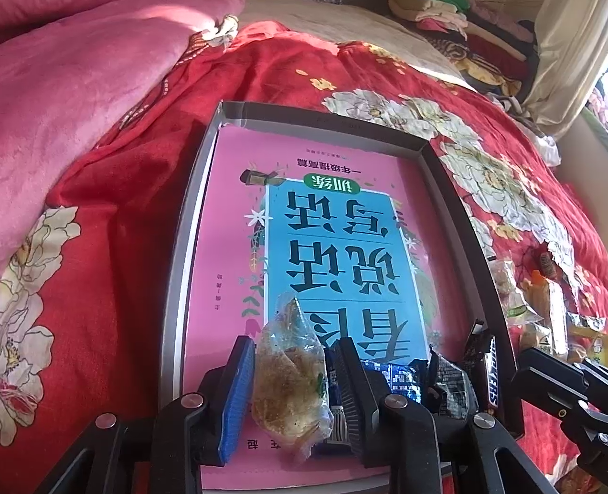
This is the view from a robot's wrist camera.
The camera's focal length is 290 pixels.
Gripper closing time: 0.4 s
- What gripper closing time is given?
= 0.4 s
- I need to know which of pixel [314, 27] and pixel [184, 220] is farther from the camera.
= pixel [314, 27]
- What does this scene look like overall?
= A shallow grey box with a pink and blue Chinese-language book or printed cover in it rests on a red floral bedspread. Black gripper fingers reach in from the bottom around a clear plastic bag with something pale brown inside, and a few dark and blue wrapped packets lie nearby. More packages sit on the right, and folded fabrics are stacked in the background.
- How do pixel [399, 149] and pixel [299, 75] compare, which is closer to the camera?
= pixel [399, 149]
- I'd like the distance from the camera to pixel [188, 43]. Measure in inches. Just the number.
= 13.8
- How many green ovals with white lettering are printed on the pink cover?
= One
- Give the depth of the shallow grey tray at [188, 238] relative to the camera. Measure in inches. Just the number.
= 7.0
